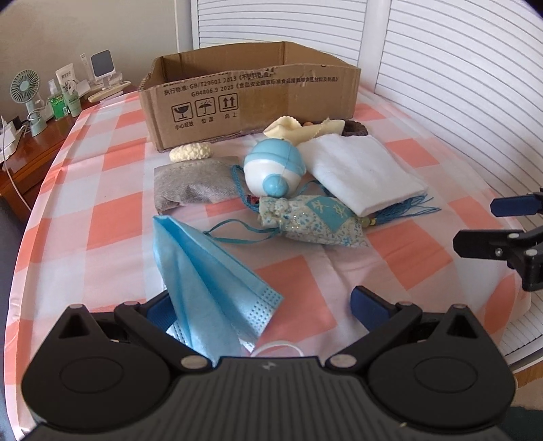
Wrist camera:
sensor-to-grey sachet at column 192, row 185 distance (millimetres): 192
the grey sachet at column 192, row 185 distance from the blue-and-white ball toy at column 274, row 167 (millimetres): 67
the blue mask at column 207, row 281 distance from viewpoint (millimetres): 124
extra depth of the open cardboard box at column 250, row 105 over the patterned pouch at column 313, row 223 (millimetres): 86
